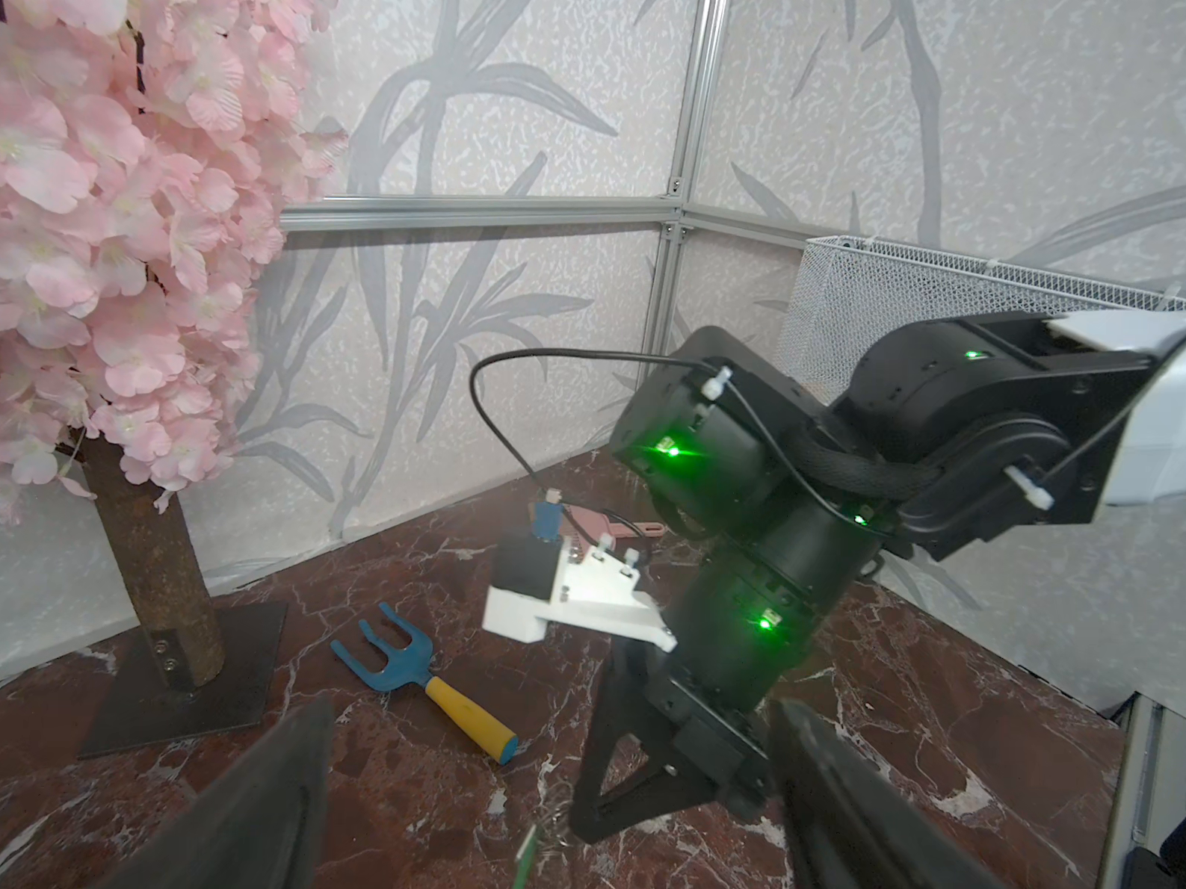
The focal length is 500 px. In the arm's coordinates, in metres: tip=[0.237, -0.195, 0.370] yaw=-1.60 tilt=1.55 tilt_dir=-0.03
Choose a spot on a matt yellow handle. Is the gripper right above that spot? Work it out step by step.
Matt yellow handle: at (482, 726)
Spot straight below the gripper: below the picture
Offset right in the picture: about -0.029 m
Offset up in the picture: about 0.229 m
Picture right, in the arm's axes = (cos(yaw), sin(yaw)) = (cos(-1.60), sin(-1.60)) = (-0.029, -1.000)
Picture up, in the arm's axes = (-sin(yaw), cos(yaw)) = (1.000, -0.029)
Move = offset right * picture right + offset up * picture up = -0.029 * (-0.029, -1.000) + 0.229 * (1.000, -0.029) = (0.230, 0.022) m
New position = tip + move = (0.237, -0.195) + (0.230, 0.022) = (0.467, -0.173) m
Length of the move = sqrt(0.230^2 + 0.022^2) = 0.231 m
Lined up (within 0.02 m)? 0.231 >= 0.02, so no
